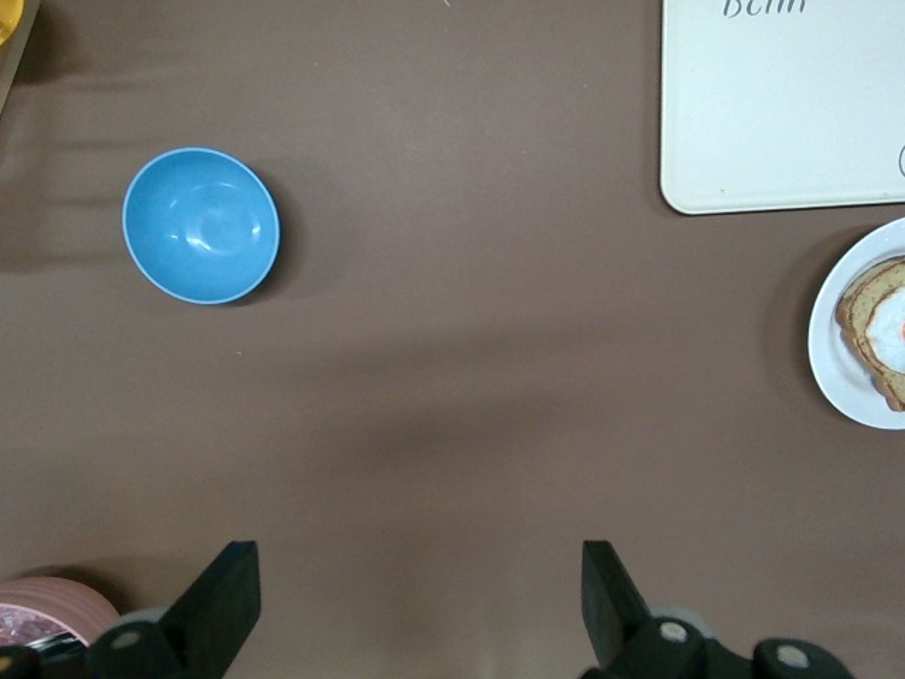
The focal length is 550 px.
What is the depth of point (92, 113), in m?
0.505
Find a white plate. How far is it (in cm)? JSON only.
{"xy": [843, 381], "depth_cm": 57.6}
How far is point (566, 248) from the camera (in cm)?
54.8
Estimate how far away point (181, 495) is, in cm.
58.5
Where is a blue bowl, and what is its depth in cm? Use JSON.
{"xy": [200, 215], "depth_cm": 51.6}
